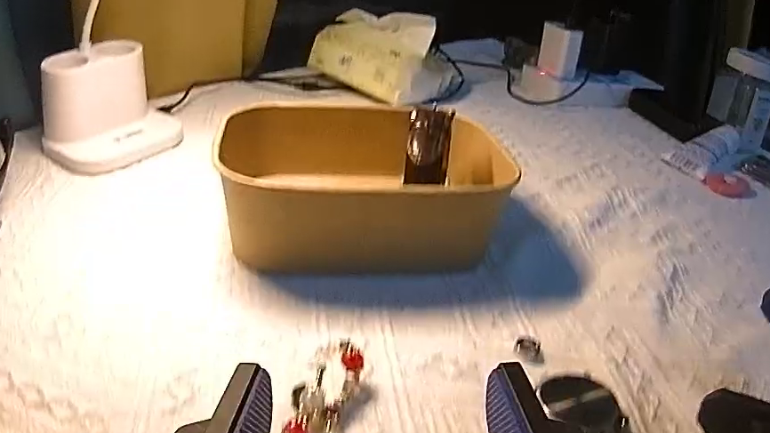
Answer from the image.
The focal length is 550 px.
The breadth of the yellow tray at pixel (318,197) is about 143 millimeters.
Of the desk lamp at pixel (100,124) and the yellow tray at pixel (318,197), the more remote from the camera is the desk lamp.
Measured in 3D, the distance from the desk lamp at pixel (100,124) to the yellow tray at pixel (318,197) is 238 millimeters.
